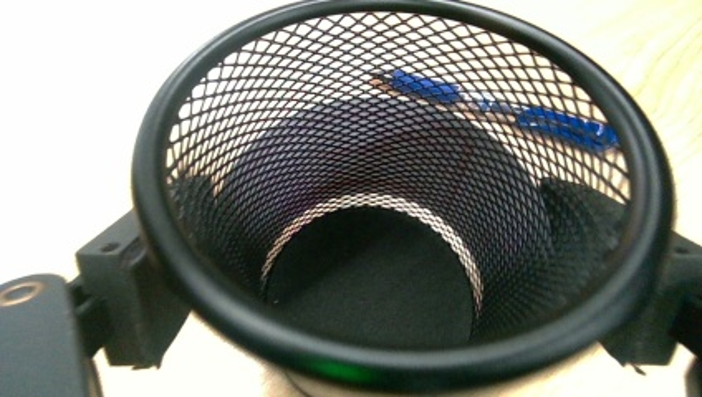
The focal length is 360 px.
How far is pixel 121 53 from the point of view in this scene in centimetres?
24.8

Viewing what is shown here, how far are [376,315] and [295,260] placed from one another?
0.041 metres

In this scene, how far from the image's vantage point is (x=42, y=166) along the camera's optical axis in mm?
190

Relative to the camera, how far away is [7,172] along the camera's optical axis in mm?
187

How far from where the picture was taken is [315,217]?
0.163 meters

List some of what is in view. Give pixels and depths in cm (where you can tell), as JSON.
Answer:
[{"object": "cup", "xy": [398, 205], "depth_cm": 16.5}, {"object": "pen", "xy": [497, 106]}]

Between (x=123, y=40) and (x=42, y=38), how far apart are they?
0.061 m

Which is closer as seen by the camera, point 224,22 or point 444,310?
point 444,310

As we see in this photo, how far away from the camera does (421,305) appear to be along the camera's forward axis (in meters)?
0.139

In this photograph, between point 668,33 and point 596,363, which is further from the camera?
point 668,33

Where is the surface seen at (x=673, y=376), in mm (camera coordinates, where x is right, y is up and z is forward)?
(106, -59, 118)

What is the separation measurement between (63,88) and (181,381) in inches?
8.14

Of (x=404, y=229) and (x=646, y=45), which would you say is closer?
(x=404, y=229)

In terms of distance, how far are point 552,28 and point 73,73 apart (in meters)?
0.334

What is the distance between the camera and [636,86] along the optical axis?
222 millimetres

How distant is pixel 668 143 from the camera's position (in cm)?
19.5

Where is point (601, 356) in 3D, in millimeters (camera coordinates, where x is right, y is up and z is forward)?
(94, -59, 134)

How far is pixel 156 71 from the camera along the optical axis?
236 mm
